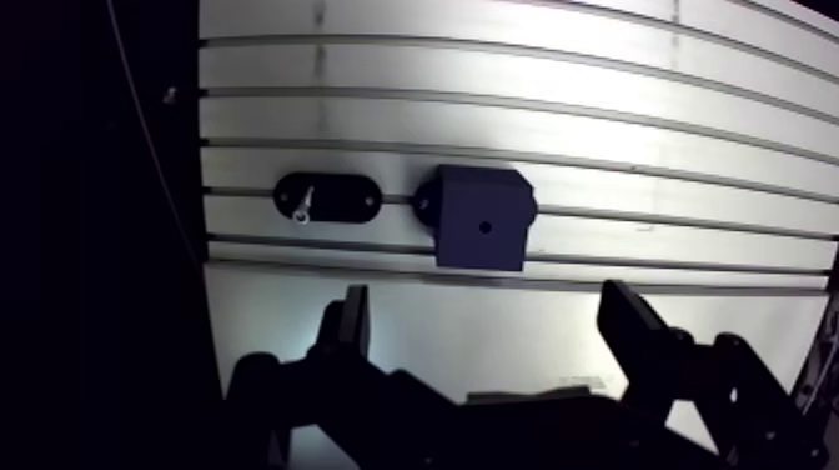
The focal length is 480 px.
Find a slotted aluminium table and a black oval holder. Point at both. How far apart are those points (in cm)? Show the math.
Slotted aluminium table: pixel (648, 163), depth ≈ 43.1 cm
Black oval holder: pixel (333, 198), depth ≈ 44.3 cm
Difference across the image ≈ 31.3 cm
Depth difference = 44.3 - 43.1 = 1.2 cm
Distance = sqrt(difference across the image^2 + depth difference^2) = sqrt(31.3^2 + 1.2^2) = 31.3 cm
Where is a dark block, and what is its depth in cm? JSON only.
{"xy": [481, 219], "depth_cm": 38.6}
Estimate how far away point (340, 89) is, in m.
0.429
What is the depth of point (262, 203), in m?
0.463
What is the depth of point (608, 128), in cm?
42.3
